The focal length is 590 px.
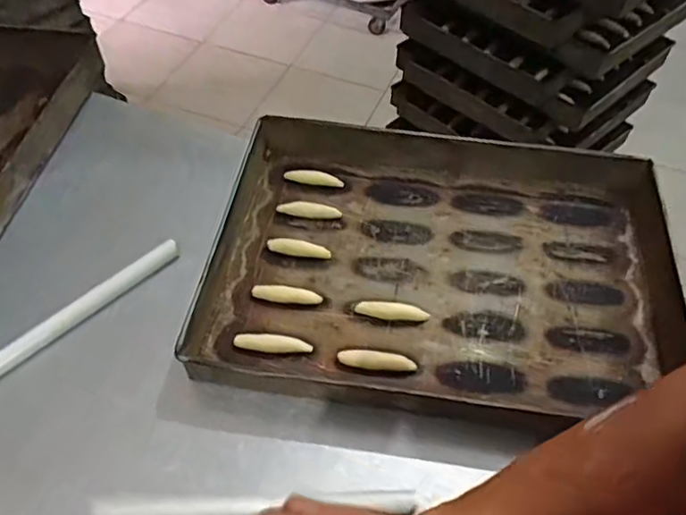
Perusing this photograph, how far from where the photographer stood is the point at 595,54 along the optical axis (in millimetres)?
1128

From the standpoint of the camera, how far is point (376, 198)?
771 millimetres

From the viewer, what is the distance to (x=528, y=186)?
0.783m

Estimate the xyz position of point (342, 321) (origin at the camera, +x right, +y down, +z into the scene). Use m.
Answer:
(0.000, 0.071, 0.658)

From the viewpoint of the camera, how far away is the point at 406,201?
770 mm

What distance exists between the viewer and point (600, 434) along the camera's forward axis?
1.337ft

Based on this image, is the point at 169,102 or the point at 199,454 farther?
the point at 169,102

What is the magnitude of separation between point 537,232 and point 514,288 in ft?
0.308

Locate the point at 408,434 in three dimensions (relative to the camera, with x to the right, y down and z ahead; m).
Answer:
(0.065, 0.173, 0.584)

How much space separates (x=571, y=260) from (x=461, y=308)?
0.157 meters

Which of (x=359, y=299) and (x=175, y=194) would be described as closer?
(x=359, y=299)

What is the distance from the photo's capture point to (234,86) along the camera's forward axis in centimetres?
215.6

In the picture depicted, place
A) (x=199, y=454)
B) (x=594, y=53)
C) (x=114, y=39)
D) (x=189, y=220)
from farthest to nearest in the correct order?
1. (x=114, y=39)
2. (x=594, y=53)
3. (x=189, y=220)
4. (x=199, y=454)

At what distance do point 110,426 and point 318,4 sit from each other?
7.187ft

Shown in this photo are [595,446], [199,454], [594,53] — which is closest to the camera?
[595,446]

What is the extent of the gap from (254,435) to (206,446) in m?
0.046

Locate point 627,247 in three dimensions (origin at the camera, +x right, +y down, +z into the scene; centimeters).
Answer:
(34.8, -1.3, 72.8)

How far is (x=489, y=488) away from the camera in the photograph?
1.477 ft

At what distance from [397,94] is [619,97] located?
0.493 meters

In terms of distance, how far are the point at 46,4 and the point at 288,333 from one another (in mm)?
1508

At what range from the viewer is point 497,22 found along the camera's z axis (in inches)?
44.61

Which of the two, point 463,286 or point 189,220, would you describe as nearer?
point 463,286

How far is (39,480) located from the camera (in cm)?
54.2
